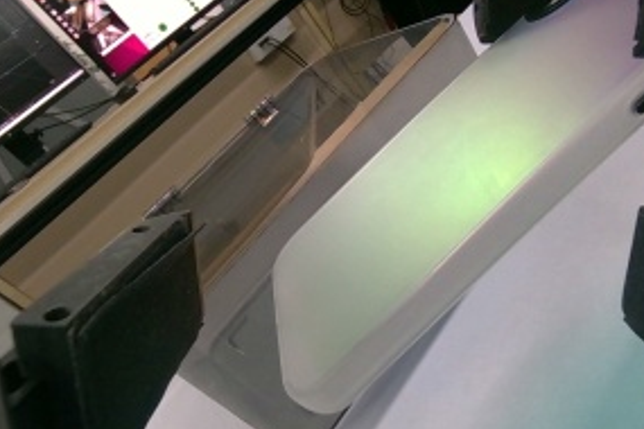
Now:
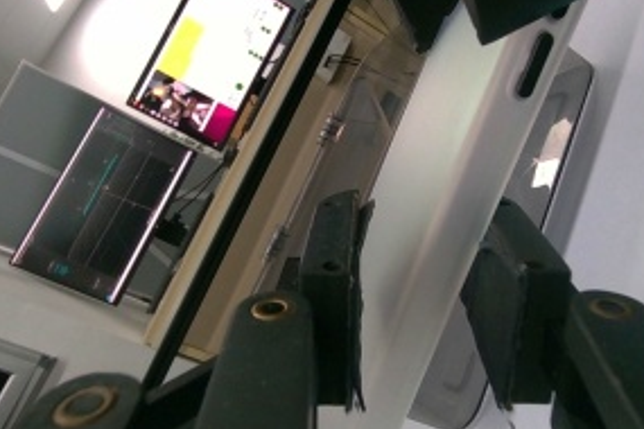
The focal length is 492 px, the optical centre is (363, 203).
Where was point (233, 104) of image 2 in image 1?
[149, 43]
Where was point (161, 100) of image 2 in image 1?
[69, 4]
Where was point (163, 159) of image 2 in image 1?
[46, 66]
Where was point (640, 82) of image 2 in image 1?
hidden
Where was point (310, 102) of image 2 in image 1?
[231, 74]
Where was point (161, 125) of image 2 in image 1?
[58, 30]
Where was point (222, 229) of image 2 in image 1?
[90, 165]
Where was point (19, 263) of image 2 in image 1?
out of view
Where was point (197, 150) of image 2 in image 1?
[89, 71]
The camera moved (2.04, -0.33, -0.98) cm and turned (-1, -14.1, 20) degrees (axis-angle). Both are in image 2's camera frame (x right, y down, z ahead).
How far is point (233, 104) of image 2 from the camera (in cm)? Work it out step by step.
Match in image 1: (149, 43)
Lens distortion: small
With the camera's turn undone = (149, 43) rotated by (1, 14.1, -20) degrees = (240, 104)
Disparity in x = 240 − 233 = 7 px, too small to triangulate
Depth ≈ 178.4 cm
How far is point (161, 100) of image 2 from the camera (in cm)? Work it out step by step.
Match in image 1: (69, 4)
Lens distortion: small
With the camera's turn undone = (69, 4) rotated by (1, 14.1, -20) degrees = (168, 99)
Disparity in x = 168 − 161 = 7 px, too small to triangulate
Depth ≈ 170.9 cm
